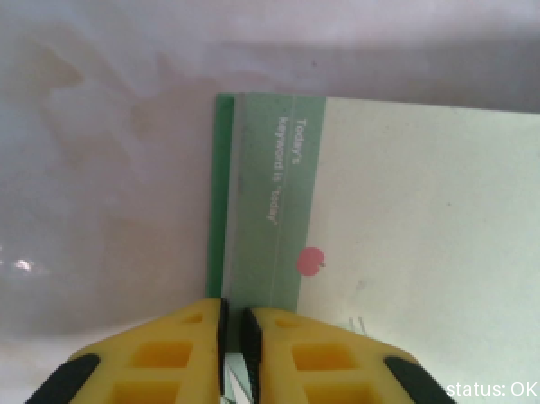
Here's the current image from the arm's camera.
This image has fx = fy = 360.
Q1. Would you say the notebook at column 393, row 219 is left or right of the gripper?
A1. right

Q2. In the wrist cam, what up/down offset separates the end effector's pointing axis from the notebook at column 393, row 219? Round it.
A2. up 3 centimetres

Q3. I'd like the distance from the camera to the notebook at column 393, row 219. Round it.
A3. 9 centimetres

